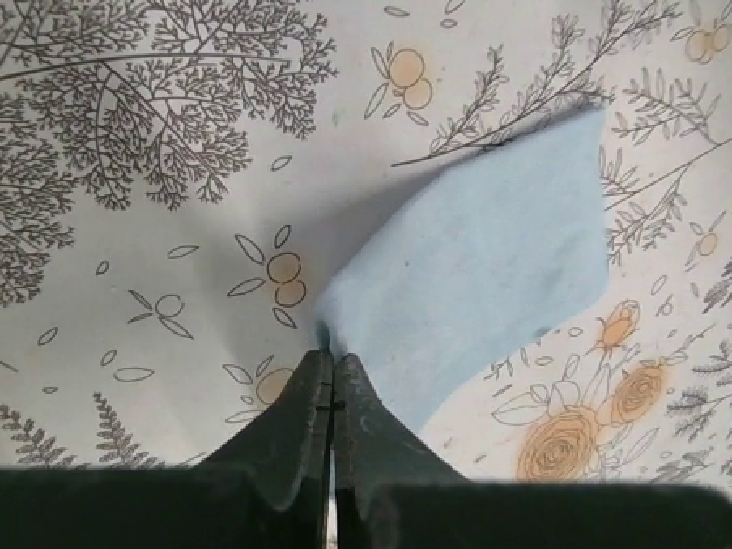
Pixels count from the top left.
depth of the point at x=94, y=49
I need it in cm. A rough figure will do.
around 13 centimetres
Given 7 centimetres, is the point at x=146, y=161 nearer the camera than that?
no
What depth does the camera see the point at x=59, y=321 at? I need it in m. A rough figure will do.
around 0.15 metres
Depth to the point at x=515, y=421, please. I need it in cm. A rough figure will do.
around 23 centimetres
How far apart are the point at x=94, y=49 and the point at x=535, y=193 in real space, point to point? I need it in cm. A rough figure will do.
around 13 centimetres
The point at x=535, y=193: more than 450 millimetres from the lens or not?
no
